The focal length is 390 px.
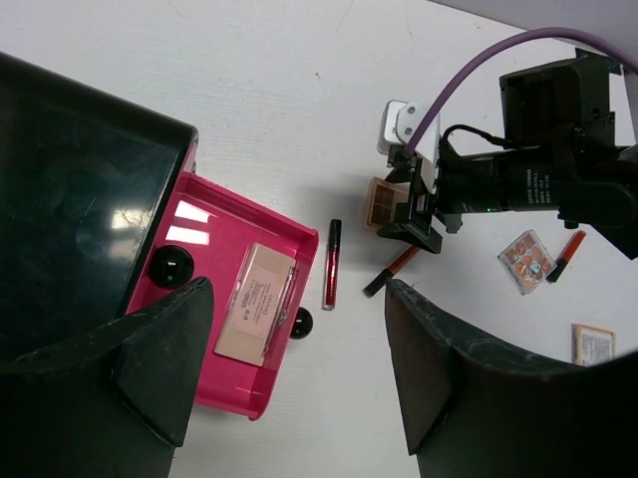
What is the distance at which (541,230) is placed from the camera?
0.571 metres

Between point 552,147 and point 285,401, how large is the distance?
1.121 ft

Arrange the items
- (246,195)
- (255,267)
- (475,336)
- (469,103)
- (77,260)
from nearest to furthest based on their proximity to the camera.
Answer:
1. (475,336)
2. (77,260)
3. (255,267)
4. (246,195)
5. (469,103)

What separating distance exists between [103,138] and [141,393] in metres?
0.193

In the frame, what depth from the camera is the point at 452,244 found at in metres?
0.517

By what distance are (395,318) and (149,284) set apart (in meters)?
0.201

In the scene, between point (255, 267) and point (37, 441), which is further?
point (255, 267)

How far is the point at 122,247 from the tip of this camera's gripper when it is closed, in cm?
12.9

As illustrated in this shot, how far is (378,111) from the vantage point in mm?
522

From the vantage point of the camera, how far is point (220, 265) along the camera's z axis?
355mm

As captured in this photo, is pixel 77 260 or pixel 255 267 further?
pixel 255 267

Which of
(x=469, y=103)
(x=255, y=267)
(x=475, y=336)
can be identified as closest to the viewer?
(x=475, y=336)

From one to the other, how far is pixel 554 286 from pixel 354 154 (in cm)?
34.8

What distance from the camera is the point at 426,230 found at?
1.251 feet

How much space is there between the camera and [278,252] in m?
0.374

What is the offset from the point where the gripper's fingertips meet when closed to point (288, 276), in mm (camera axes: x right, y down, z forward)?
(-16, 15, 223)

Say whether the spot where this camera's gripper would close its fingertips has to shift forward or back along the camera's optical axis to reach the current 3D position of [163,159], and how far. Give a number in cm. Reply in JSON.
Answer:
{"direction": "forward", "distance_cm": 9.3}

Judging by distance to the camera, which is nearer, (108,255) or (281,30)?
(108,255)

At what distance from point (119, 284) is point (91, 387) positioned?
0.546 feet

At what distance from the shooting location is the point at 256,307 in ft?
1.168

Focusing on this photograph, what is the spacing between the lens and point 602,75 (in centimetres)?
28.3

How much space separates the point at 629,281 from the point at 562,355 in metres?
0.190

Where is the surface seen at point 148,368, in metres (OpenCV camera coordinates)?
(-0.039, 0.030, 0.093)

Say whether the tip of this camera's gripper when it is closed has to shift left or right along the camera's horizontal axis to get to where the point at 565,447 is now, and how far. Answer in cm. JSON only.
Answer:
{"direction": "right", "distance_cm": 3.6}

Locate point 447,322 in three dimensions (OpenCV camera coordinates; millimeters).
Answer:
(34, 20, 98)

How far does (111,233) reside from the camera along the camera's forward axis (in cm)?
22.4

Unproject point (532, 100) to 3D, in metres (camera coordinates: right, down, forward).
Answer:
(0.171, -0.110, 0.299)
